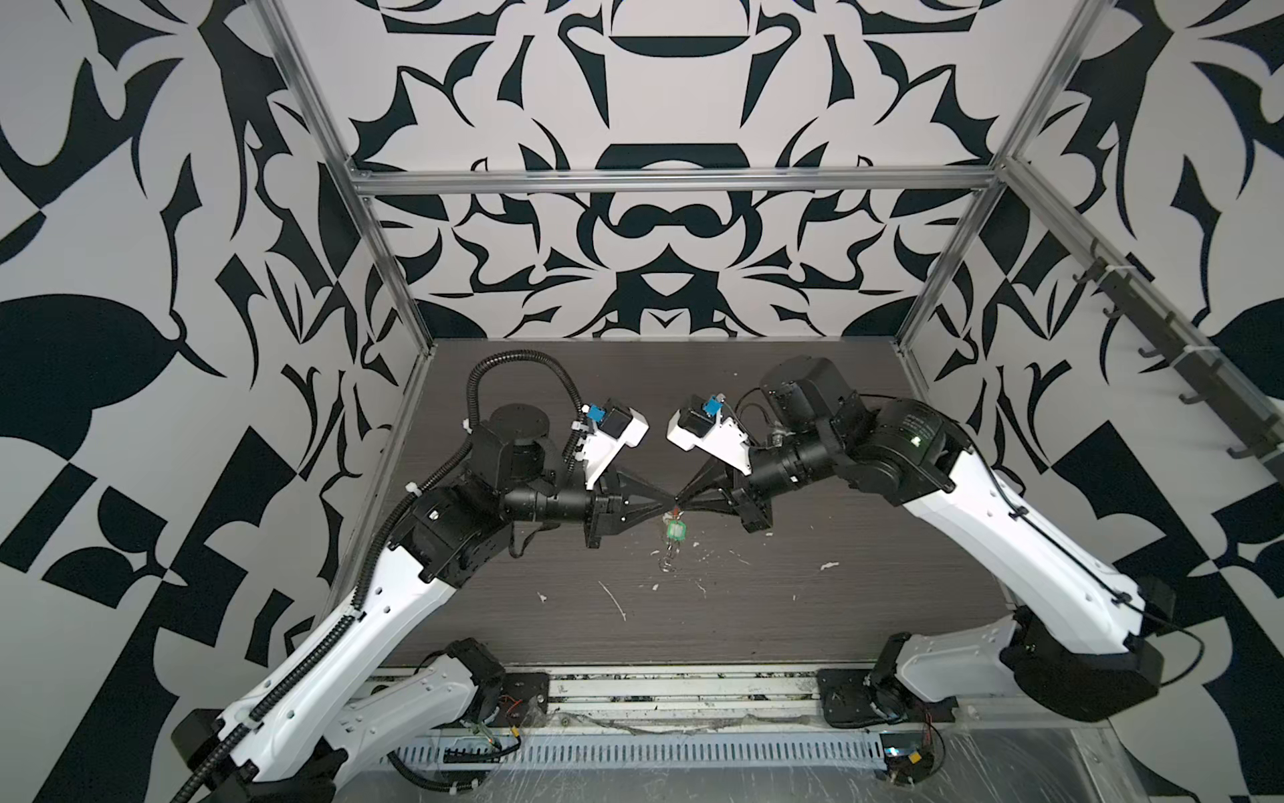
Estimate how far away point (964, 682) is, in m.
0.555
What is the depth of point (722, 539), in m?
0.919
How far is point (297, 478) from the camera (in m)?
0.833
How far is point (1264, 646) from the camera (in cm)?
55.0
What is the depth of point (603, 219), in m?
1.040
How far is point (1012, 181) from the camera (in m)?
0.893
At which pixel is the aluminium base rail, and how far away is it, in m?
(585, 698), 0.763 m
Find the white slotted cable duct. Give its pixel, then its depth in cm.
(619, 750), 71.3 cm
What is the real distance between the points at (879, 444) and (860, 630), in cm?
52.8
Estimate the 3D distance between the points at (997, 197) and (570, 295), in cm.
87.8
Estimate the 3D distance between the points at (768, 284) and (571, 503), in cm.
82.7
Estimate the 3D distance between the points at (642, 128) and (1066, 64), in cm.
67.2
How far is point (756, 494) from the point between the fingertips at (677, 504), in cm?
10.1
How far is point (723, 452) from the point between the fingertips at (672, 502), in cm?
10.5
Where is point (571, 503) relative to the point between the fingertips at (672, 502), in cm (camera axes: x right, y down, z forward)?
-10.8, -1.1, -5.4
